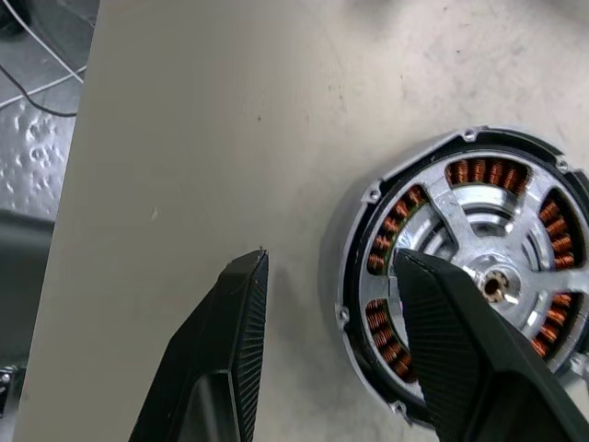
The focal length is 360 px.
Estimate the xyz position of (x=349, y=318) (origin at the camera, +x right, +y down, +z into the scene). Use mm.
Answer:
(18, 30, 110)

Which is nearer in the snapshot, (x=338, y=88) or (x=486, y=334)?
(x=486, y=334)

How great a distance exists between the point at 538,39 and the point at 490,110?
3.6cm

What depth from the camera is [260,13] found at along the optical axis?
0.124 m

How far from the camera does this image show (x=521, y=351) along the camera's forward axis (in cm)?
6.0

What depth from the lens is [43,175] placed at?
77.9 centimetres

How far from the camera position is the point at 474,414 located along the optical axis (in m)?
0.062

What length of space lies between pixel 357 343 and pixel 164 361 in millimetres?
66

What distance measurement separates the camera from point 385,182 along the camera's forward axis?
0.121 metres

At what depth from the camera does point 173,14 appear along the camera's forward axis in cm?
12.0

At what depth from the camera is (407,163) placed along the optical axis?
0.115 m

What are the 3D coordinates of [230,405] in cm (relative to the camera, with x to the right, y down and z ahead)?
(-1.0, 3.2, 6.2)

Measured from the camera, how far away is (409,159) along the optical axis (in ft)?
0.375

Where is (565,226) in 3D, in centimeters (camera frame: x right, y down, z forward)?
(8.6, 0.2, 11.3)

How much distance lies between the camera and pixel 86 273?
0.116 meters

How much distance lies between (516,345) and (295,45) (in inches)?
4.37

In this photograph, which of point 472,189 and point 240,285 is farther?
point 472,189

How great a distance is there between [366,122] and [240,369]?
9.8 cm

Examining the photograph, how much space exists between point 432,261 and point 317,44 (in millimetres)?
86

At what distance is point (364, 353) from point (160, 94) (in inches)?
4.15

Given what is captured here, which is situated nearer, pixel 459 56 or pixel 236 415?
pixel 236 415
